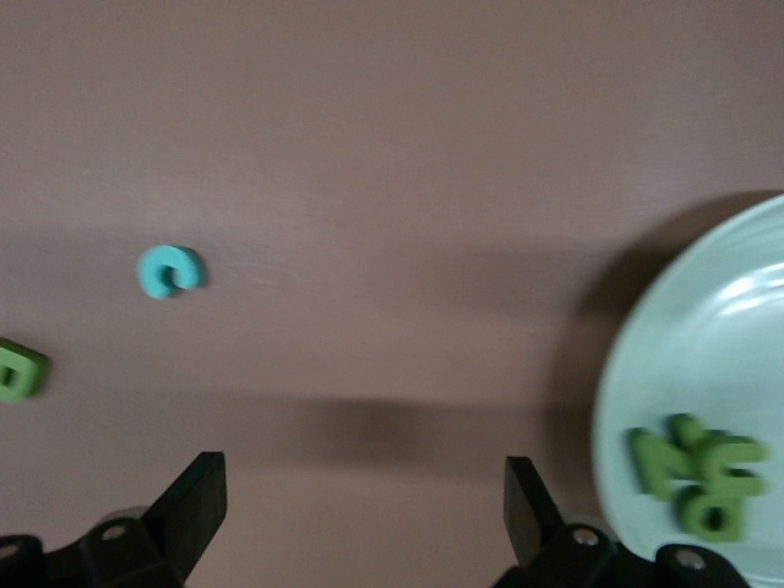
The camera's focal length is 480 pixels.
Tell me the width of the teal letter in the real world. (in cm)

2.9 centimeters

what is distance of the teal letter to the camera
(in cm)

21.5 centimeters

